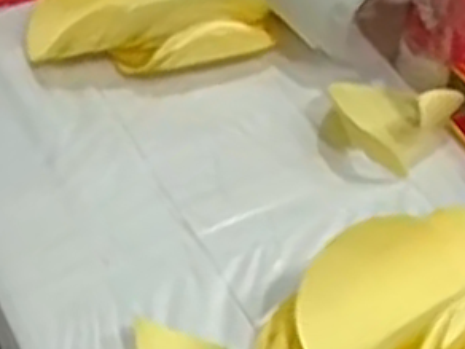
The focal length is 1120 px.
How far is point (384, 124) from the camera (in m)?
0.60
